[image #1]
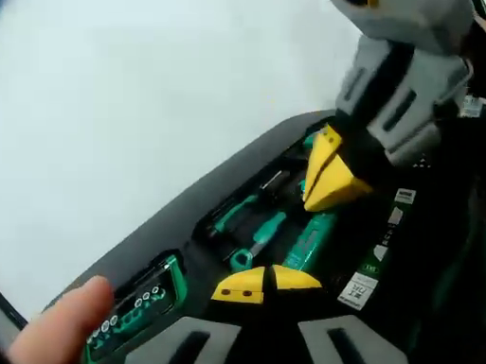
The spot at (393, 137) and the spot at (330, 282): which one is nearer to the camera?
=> The nearer to the camera, of the spot at (393, 137) and the spot at (330, 282), is the spot at (393, 137).
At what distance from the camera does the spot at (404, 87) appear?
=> The spot at (404, 87) appears at a camera distance of 6.7 centimetres.
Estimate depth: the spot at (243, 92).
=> Seen from the camera, the spot at (243, 92) lies at a depth of 52.9 centimetres.
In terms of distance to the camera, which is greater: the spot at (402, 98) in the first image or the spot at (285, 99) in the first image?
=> Of the two, the spot at (402, 98) in the first image and the spot at (285, 99) in the first image, the farther is the spot at (285, 99) in the first image.
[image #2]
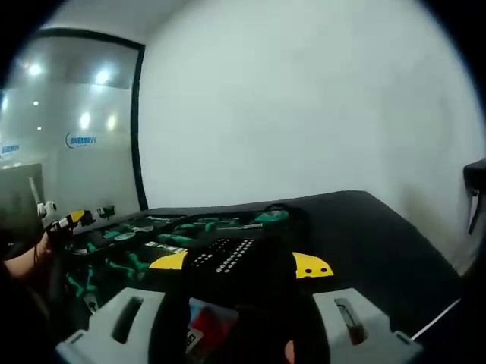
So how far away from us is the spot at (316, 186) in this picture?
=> In this image, the depth of the spot at (316, 186) is roughly 52.1 centimetres.
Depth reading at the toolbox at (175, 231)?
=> The distance from the camera to the toolbox at (175, 231) comes out to 29.3 centimetres.
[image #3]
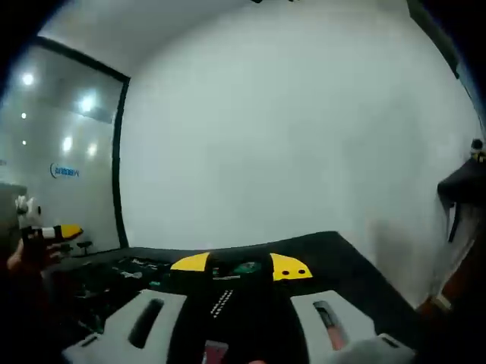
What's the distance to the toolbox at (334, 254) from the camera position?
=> In camera coordinates, the toolbox at (334, 254) has a depth of 29.6 centimetres.
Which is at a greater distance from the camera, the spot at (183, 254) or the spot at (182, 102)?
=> As for the spot at (183, 254) and the spot at (182, 102), the farther away is the spot at (182, 102).
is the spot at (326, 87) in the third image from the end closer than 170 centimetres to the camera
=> yes
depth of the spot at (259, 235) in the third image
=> The scene depth at the spot at (259, 235) in the third image is 61.3 centimetres.
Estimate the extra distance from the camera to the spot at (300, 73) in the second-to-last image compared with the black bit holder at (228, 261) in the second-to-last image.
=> How much farther the spot at (300, 73) in the second-to-last image is than the black bit holder at (228, 261) in the second-to-last image from the camera: 34.9 centimetres.
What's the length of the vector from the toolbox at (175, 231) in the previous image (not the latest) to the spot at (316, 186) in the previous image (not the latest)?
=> In the real scene, the toolbox at (175, 231) in the previous image (not the latest) and the spot at (316, 186) in the previous image (not the latest) are separated by 46.7 centimetres, point to point.
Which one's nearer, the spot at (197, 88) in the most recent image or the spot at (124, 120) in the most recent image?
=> From the camera's viewpoint, the closer of the spot at (197, 88) in the most recent image and the spot at (124, 120) in the most recent image is the spot at (197, 88) in the most recent image.
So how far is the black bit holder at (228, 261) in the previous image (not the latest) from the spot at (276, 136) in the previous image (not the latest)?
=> Going straight from the black bit holder at (228, 261) in the previous image (not the latest) to the spot at (276, 136) in the previous image (not the latest) covers 51.3 centimetres.
